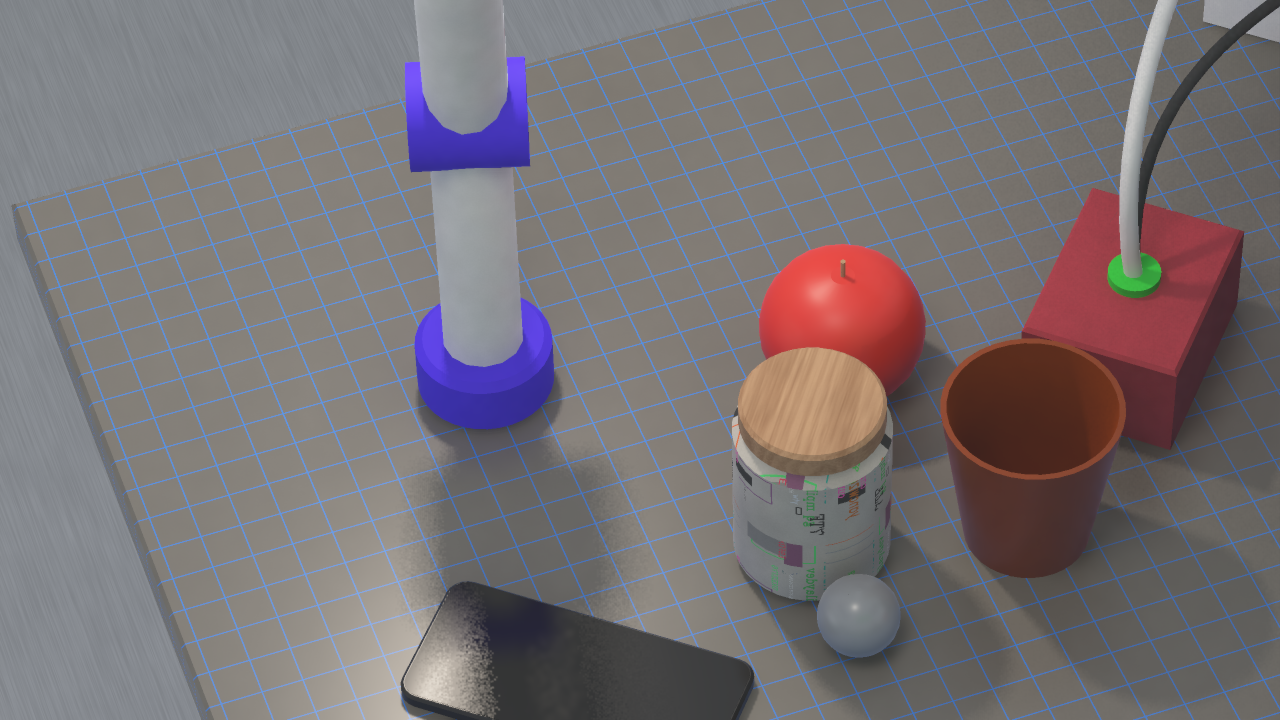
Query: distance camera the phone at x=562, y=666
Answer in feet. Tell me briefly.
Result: Depth: 8.0 feet.
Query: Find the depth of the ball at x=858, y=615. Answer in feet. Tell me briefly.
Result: Close to 8.0 feet.
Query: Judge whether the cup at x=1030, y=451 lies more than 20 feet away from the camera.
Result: No
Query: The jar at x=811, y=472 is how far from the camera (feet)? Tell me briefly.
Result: Its depth is about 7.9 feet.
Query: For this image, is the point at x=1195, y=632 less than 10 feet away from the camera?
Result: Yes
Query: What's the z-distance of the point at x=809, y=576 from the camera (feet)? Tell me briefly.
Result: Approximately 8.1 feet.
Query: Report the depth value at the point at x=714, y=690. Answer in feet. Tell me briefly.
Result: Around 8.0 feet.
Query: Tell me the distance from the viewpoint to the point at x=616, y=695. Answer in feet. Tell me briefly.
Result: That's 8.0 feet.
